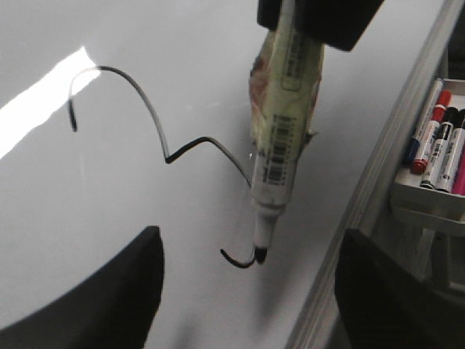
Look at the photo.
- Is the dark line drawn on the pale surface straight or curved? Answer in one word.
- Curved
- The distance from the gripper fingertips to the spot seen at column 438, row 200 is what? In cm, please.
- 36.0 cm.
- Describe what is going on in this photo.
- A marker or pen-like object with a pale, tapered end and a dark tip is held upright over a pale surface, touching or close to a wavy dark line. Two dark, blurry shapes show at the bottom of the view, and another dark shape is at the top. On the right, several markers with red and black parts lie in a pale container.
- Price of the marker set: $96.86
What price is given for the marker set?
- $96.86
